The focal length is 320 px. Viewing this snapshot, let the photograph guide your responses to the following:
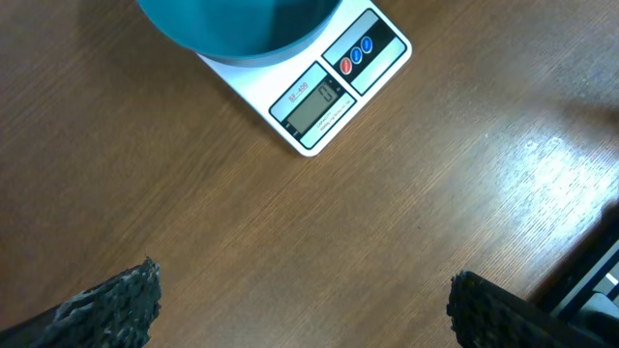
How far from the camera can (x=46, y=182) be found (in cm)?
31.8

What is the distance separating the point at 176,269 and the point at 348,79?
0.252 meters

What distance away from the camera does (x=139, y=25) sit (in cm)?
32.6

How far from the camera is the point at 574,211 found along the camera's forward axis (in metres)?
0.312

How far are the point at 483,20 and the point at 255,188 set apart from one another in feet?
0.953

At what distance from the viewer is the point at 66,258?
0.313 m

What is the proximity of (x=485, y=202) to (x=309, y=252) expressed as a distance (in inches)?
7.21

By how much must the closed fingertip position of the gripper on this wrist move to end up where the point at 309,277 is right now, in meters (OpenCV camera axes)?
(0.001, 0.068, 0.215)

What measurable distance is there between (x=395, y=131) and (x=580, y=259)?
222 millimetres

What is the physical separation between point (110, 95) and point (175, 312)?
231mm

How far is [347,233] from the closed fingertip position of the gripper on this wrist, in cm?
22.1

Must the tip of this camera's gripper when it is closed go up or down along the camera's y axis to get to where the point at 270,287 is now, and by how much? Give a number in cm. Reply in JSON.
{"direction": "down", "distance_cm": 7.8}

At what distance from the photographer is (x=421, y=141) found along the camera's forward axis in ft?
1.037

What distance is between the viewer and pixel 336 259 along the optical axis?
31.1 centimetres

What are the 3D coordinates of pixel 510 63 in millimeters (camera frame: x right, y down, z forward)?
(206, -115, 319)

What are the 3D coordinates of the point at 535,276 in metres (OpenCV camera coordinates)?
(0.224, 0.102, 0.309)

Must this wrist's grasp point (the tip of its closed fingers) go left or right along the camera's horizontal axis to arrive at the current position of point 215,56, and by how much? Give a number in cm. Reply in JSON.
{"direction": "left", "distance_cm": 6.5}

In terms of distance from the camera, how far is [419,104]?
31.8 centimetres

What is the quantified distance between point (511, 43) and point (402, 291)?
0.908ft

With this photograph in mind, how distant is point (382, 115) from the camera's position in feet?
1.042

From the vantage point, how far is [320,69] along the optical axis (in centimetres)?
29.9

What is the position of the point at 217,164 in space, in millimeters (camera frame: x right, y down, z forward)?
(-94, -10, 317)
